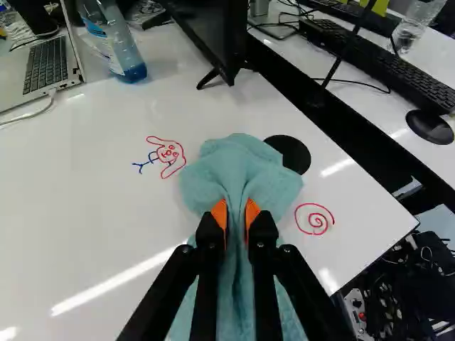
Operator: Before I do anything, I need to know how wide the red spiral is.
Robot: 2 inches
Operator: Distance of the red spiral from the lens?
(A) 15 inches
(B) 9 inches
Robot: B
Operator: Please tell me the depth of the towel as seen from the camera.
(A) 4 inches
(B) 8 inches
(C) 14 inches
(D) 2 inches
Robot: B
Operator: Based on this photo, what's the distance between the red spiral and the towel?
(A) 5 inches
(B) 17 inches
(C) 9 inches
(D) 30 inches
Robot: A
